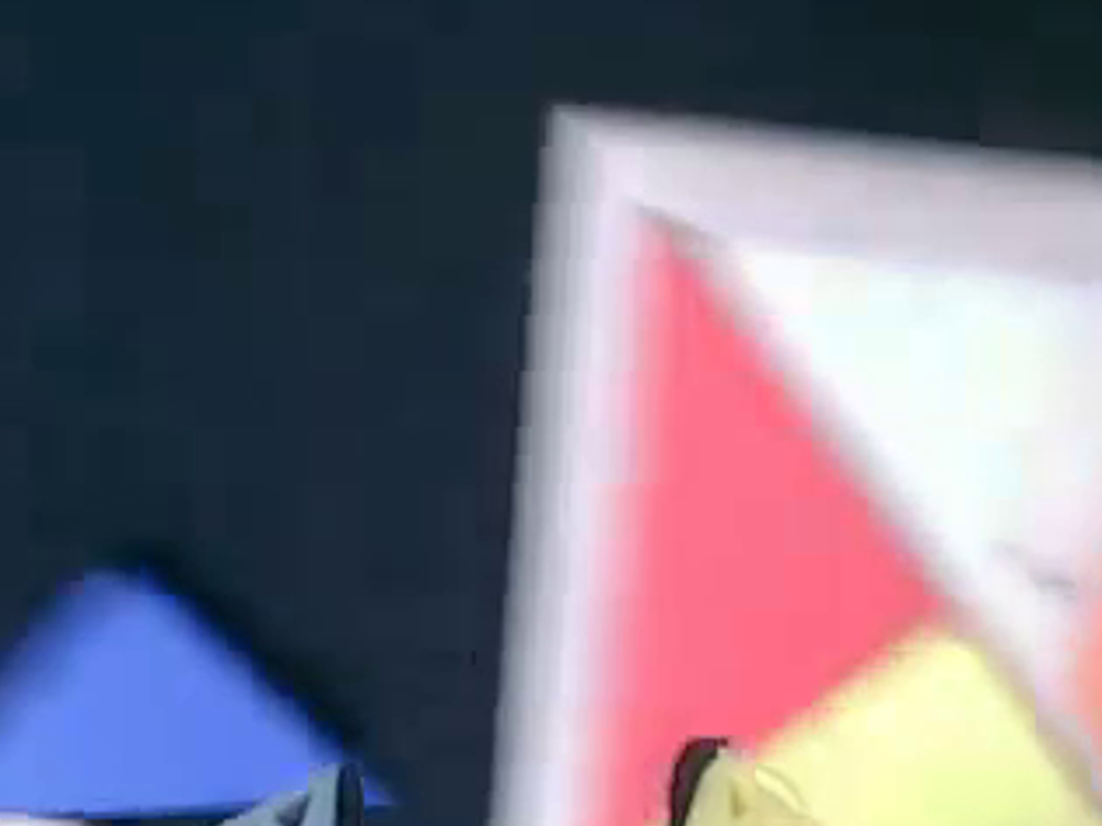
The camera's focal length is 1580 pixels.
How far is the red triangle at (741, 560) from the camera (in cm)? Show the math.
Real size: about 4.6 cm
Opposite edges: (612, 546), (928, 581)
Size in pixels = sqrt((928 - 612)^2 + (581 - 546)^2) = 318 px
Distance from the camera = focal length * real size / size in pixels = 1580 * 4.6 / 318 = 22.9 cm
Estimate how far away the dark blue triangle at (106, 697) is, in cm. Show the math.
Real size: about 3.5 cm
Opposite edges: (106, 575), (106, 817)
Size in pixels = 817 - 575 = 242 px
Distance from the camera = focal length * real size / size in pixels = 1580 * 3.5 / 242 = 22.9 cm
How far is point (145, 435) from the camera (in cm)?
21.7
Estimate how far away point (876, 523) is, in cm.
22.5
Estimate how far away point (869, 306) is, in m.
0.21
